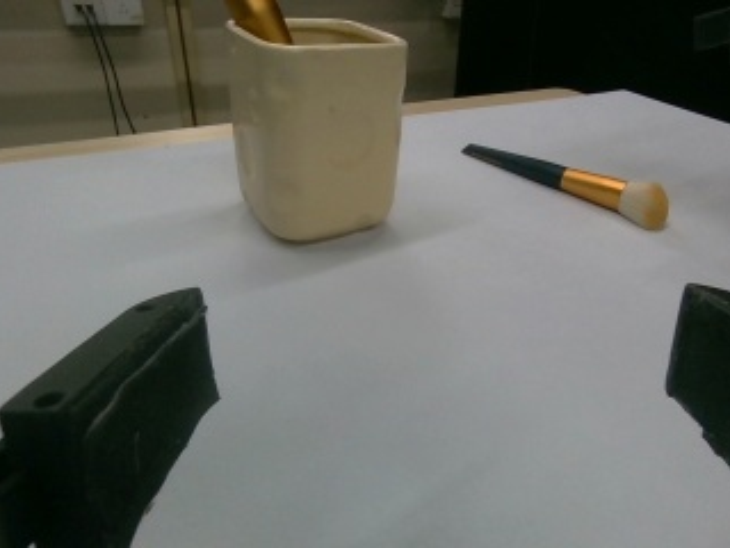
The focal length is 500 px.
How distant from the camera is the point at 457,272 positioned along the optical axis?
0.278m

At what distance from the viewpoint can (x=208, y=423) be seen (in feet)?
0.613

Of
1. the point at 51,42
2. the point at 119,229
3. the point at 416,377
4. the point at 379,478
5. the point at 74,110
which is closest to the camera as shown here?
the point at 379,478

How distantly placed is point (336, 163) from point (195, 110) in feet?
4.409

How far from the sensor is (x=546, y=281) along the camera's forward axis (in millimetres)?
275

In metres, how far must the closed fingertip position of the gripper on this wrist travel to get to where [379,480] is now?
0.086

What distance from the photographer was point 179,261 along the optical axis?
0.899ft

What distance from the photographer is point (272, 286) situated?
0.259 m

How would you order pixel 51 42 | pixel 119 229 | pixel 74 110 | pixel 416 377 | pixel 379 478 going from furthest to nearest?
pixel 74 110 > pixel 51 42 > pixel 119 229 > pixel 416 377 > pixel 379 478

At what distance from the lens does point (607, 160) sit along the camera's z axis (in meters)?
0.438

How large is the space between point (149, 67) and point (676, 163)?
4.284 ft

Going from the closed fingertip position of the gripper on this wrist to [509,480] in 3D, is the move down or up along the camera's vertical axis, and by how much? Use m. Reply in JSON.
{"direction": "down", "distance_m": 0.065}

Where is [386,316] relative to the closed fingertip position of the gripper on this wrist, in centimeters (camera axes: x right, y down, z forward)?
(-0.5, 1.3, 13.0)

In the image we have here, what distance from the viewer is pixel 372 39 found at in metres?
0.282

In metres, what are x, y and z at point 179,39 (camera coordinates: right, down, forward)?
(-0.493, -0.622, 1.336)

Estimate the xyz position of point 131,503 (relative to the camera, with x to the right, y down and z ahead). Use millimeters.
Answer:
(-32, 31, 69)

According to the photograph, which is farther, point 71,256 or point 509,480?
point 71,256

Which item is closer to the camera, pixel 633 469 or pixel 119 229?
pixel 633 469

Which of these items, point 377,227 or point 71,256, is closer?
point 71,256

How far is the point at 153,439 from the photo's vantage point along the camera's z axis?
0.074 meters

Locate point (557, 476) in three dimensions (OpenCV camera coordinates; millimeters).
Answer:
(69, 73, 174)

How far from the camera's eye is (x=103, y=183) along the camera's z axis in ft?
1.135

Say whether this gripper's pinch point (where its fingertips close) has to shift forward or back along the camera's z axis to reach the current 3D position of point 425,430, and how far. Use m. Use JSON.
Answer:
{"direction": "forward", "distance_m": 0.075}

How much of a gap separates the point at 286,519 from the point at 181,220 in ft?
0.685

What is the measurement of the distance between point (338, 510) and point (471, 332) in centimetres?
10.8

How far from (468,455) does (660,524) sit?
0.218 feet

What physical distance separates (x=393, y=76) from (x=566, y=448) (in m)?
0.195
